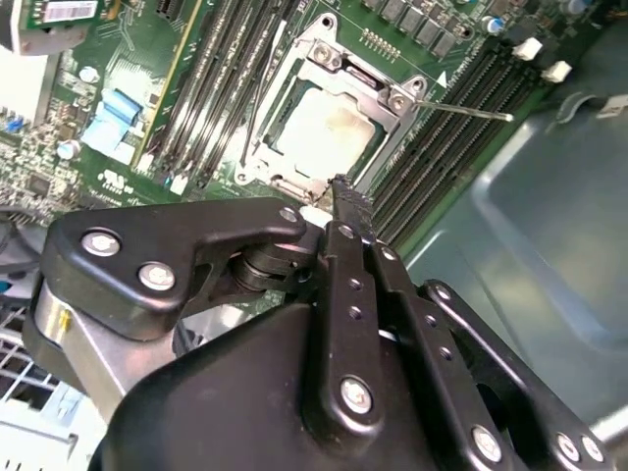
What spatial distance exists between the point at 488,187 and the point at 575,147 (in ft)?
0.166

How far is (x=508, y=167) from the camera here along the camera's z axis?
21.7 cm

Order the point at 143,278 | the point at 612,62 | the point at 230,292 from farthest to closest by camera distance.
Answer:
1. the point at 612,62
2. the point at 230,292
3. the point at 143,278

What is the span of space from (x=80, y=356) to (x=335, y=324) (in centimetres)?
4.7

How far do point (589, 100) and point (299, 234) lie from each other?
0.540 feet

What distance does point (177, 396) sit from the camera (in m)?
0.056

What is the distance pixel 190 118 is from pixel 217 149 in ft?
0.070

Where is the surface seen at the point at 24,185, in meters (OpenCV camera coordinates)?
(-0.173, -0.029, 0.230)

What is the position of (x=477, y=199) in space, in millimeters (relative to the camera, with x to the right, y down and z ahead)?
(95, -20, 225)

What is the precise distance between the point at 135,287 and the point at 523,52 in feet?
0.634

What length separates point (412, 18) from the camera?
181 mm

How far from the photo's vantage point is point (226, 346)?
0.226 ft

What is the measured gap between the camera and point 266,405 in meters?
0.062

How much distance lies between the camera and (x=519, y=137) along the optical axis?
21.6 centimetres

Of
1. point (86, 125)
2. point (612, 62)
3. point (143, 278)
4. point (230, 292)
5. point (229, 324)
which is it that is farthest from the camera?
point (229, 324)

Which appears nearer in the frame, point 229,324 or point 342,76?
point 342,76

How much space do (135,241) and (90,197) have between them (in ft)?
0.623

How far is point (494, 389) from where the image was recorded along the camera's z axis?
9.8 cm

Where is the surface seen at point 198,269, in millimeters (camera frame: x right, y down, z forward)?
(-27, 9, 94)

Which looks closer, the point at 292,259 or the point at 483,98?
the point at 292,259

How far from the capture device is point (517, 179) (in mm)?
206

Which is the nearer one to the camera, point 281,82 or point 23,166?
point 281,82

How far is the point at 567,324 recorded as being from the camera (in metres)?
0.144
